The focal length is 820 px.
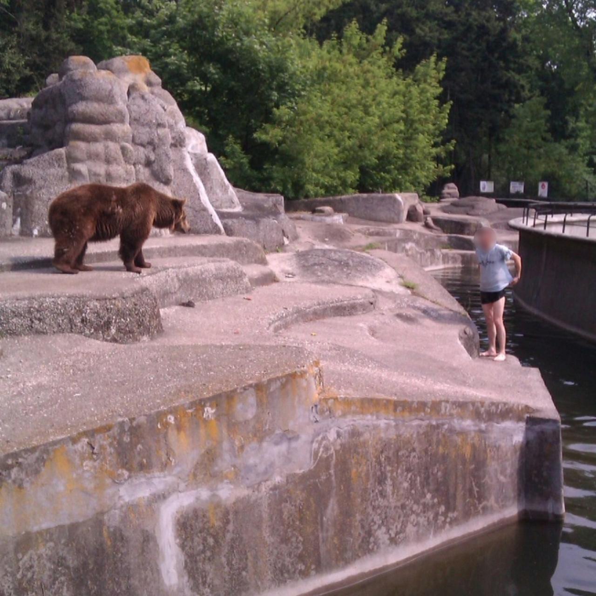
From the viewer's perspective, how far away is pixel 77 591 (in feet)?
13.5

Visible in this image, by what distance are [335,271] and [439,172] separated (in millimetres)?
18568

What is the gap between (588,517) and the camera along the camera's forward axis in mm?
6523

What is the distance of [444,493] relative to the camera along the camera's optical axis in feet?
19.4

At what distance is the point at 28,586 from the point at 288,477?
1668 mm

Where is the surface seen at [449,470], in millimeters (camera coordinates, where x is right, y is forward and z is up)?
(1093, 5914, -1248)

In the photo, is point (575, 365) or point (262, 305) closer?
point (262, 305)

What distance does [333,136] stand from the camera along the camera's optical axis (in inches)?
885

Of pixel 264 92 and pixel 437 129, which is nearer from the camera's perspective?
pixel 264 92

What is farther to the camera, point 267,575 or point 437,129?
point 437,129

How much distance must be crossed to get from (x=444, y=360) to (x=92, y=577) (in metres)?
4.32

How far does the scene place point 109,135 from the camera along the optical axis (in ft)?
34.5

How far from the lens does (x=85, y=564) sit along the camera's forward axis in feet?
13.5

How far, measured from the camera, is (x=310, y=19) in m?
29.8

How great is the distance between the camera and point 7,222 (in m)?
9.51

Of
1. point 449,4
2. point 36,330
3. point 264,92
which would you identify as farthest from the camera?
point 449,4

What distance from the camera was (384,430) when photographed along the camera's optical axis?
550 centimetres

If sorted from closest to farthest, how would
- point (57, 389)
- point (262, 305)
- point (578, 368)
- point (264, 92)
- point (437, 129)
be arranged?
point (57, 389) → point (262, 305) → point (578, 368) → point (264, 92) → point (437, 129)

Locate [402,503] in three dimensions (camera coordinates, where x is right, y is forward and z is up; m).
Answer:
(0.72, 5.64, -1.41)

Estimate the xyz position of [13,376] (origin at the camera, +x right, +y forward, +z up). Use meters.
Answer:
(-1.69, 4.87, -0.47)

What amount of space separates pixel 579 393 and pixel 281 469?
21.3 feet

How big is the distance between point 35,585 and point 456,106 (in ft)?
137

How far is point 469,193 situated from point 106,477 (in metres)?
43.6
